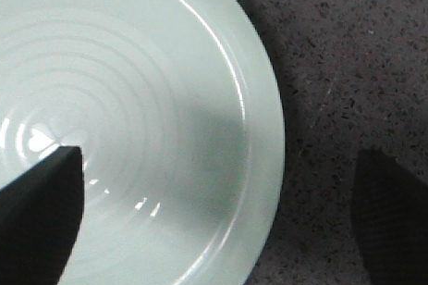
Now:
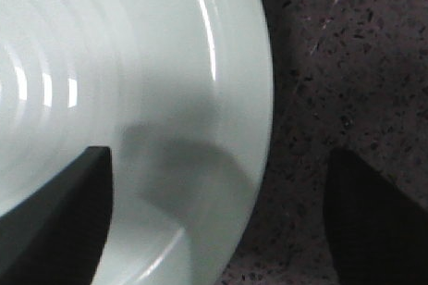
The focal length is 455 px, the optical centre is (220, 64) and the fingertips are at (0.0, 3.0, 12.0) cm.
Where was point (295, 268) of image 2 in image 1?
out of view
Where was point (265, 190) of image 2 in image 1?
[277, 228]
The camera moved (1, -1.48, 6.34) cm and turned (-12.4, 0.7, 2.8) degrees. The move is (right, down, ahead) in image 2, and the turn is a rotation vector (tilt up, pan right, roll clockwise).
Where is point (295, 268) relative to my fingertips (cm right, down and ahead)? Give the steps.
Same point in image 1: out of view, so can't triangulate
Depth by eye ≈ 15.3 cm
Right of the camera = (x − centre x) × depth / focal length = (295 − 220) × 15.3 / 455 = 2.5 cm
Down from the camera = (y − centre y) × depth / focal length = (268 − 64) × 15.3 / 455 = 6.9 cm
From the fingertips = (right, down, depth) − fingertips = (2.5, 6.9, 15.3) − (0.0, 3.0, 12.0) = (2.5, 3.9, 3.3) cm
Would the fingertips close on that exact spot? no
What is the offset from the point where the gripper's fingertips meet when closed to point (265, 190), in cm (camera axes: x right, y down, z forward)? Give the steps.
Same point in image 1: (277, 228)
Lens distortion: small
Without the rotation = (277, 228) rotated by (12.4, -0.7, -2.8) degrees = (274, 121)
Shift in y = 121 − 190 = -69 px
Pixels from centre = 121 − 64 = 57 px
Depth = (focal length × move down − pixels from centre × move ahead) / shift = (455 × (-1.48) − 57 × 6.34) / (-69) = (-673.4 − 361.38) / (-69) = -1034.78 / (-69) = 15.0 cm
Right of the camera = (x − centre x) × depth / focal length = (265 − 220) × 15.0 / 455 = 1.5 cm
Down from the camera = (y − centre y) × depth / focal length = (190 − 64) × 15.0 / 455 = 4.2 cm
From the fingertips = (right, down, depth) − fingertips = (1.5, 4.2, 15.0) − (0.0, 3.0, 12.0) = (1.5, 1.2, 3.0) cm
Would the fingertips close on that exact spot? no
